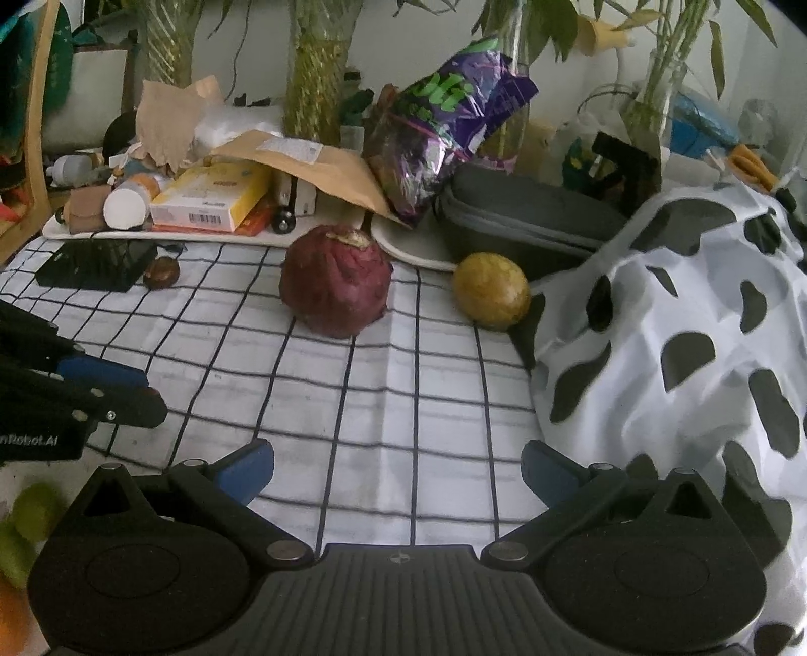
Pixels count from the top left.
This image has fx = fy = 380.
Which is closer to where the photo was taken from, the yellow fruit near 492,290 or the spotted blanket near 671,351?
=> The spotted blanket is closer.
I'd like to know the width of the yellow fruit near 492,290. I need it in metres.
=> Best guess: 0.063 m.
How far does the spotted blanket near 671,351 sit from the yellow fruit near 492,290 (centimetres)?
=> approx 13.6 cm
